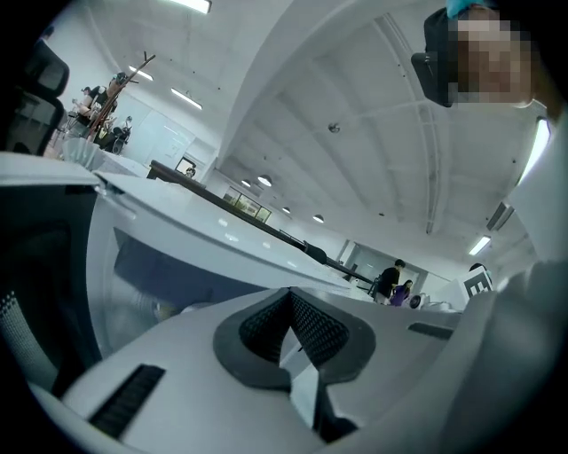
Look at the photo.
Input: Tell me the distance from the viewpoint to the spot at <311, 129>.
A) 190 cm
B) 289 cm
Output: B) 289 cm
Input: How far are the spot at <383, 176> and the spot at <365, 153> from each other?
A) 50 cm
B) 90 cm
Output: B) 90 cm
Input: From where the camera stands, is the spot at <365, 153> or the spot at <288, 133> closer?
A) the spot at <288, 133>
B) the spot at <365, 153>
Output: B) the spot at <365, 153>
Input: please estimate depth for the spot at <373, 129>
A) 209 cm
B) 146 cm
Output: A) 209 cm
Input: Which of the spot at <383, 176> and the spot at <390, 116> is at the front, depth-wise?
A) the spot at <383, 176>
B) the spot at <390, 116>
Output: B) the spot at <390, 116>
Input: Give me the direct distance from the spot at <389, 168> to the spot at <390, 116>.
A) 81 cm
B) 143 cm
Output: B) 143 cm
